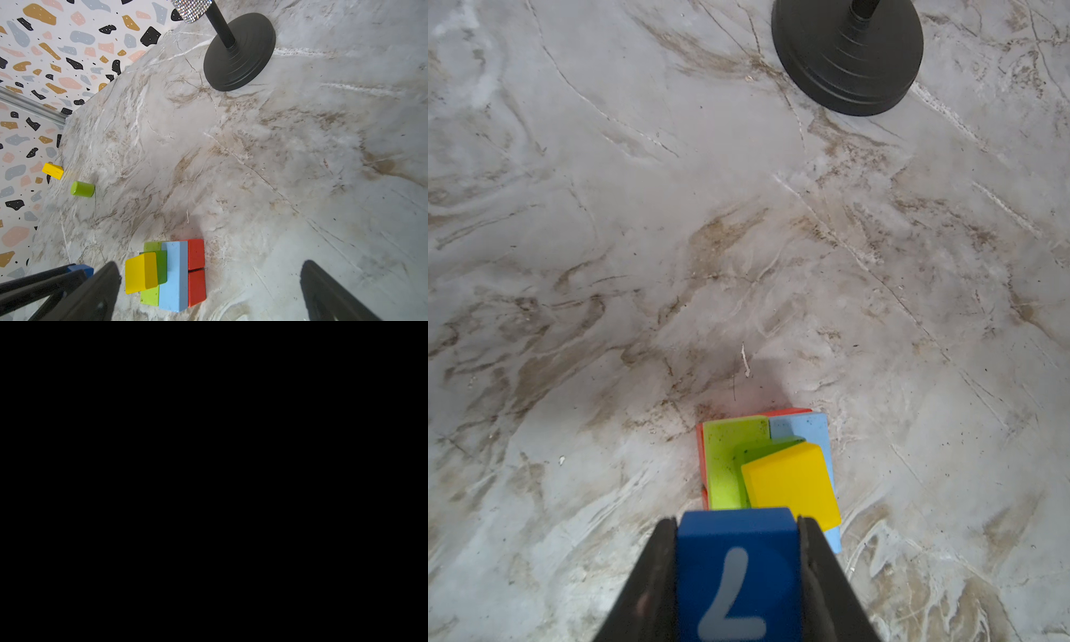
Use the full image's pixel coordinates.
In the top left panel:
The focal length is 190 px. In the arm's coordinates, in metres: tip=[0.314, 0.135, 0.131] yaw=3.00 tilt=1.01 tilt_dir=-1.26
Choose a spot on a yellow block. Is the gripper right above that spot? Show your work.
Yellow block: at (140, 273)
Where the gripper would land: (277, 259)
Gap right in the picture ≈ -0.107 m
Gap up in the picture ≈ -0.010 m
Picture right, in the arm's axes = (cos(yaw), sin(yaw)) = (cos(3.00), sin(3.00)) = (-0.990, 0.141)
Picture up, in the arm's axes = (-sin(yaw), cos(yaw)) = (-0.141, -0.990)
Move = gap right · picture right + gap up · picture up = -0.107 · (-0.990, 0.141) + (-0.010) · (-0.141, -0.990) = (0.107, -0.005) m
Goal = tip + move = (0.314, 0.135) + (0.107, -0.005) = (0.421, 0.130) m
Distance to move = √(0.107² + (-0.005)²) = 0.107 m
Lined up (within 0.02 m)? 0.107 ≥ 0.02, so no
